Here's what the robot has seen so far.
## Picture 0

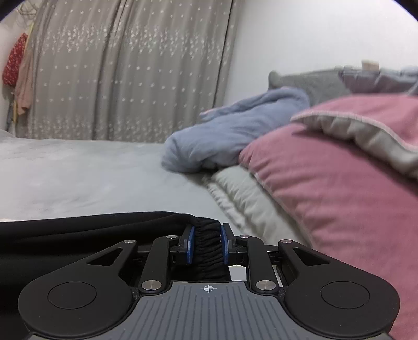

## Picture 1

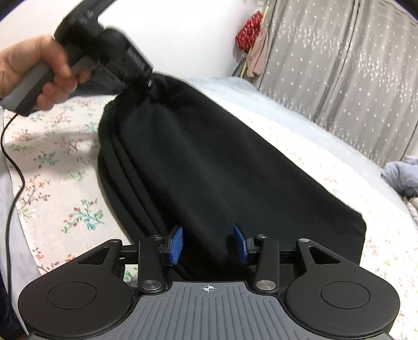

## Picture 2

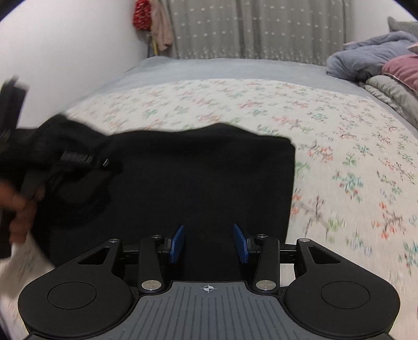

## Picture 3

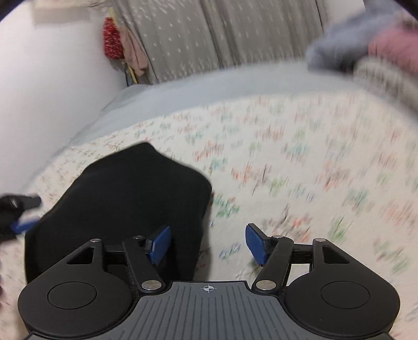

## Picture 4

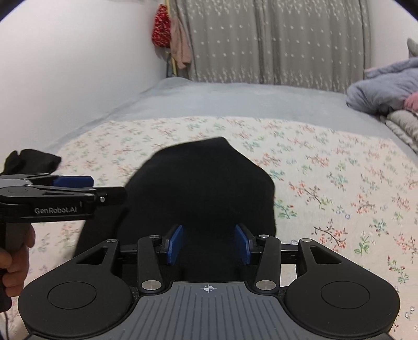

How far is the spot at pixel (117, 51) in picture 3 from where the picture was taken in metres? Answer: 1.688 m.
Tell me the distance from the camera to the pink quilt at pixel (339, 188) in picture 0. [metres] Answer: 0.211 m.
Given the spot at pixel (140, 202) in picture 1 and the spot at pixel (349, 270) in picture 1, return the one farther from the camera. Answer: The spot at pixel (140, 202) in picture 1.
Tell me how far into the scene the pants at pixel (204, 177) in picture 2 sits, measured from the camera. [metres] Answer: 0.177 m.
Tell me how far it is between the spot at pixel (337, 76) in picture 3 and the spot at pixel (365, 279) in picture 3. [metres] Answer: 0.767 m.
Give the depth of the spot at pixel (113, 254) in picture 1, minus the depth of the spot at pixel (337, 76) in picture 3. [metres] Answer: -0.457 m.
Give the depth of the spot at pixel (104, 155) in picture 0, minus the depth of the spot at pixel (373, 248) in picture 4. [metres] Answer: 0.541 m.
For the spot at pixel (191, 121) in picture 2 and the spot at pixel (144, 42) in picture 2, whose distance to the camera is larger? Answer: The spot at pixel (144, 42) in picture 2.
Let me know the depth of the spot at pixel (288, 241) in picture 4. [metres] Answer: 0.226 m.
